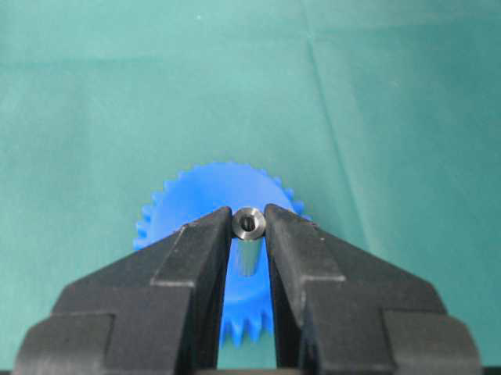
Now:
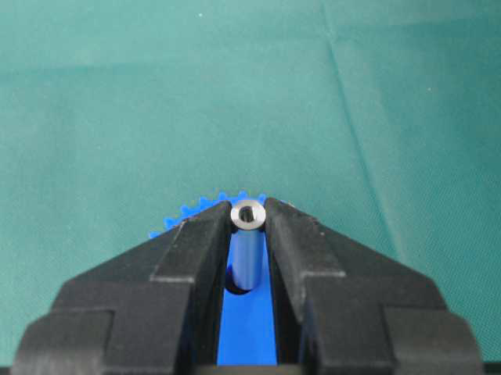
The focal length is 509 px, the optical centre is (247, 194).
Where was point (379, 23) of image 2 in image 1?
[353, 26]
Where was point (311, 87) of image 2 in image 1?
[293, 81]
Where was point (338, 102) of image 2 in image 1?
[316, 94]
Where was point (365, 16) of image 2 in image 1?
[342, 20]
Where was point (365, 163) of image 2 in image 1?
[337, 145]
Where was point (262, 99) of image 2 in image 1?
[251, 90]
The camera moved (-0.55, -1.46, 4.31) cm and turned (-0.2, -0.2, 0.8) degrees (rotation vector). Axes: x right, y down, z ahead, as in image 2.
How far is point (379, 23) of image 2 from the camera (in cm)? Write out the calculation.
Same point in image 1: (353, 26)
Lens distortion: small
Corrected for the turn = (353, 26) rotated by (0.2, 0.2, -0.8) degrees = (353, 22)
Shift in x = 353 - 379 = -26 px
Pixels from centre = 353 - 247 = 106 px
Depth = (focal length · move right - pixels from centre · move ahead) / shift = (509 · (-0.55) - 106 · 4.31) / (-26) = (-279.95 - 456.86) / (-26) = -736.81 / (-26) = 28.3 cm
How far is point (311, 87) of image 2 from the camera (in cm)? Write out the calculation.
Same point in image 1: (293, 81)
Lens distortion: small
Corrected for the turn = (293, 81) rotated by (0.2, 0.2, -0.8) degrees = (293, 78)
Shift in x = 293 - 311 = -18 px
Pixels from centre = 293 - 247 = 46 px
Depth = (focal length · move right - pixels from centre · move ahead) / shift = (509 · (-0.55) - 46 · 4.31) / (-18) = (-279.95 - 198.26) / (-18) = -478.21 / (-18) = 26.6 cm
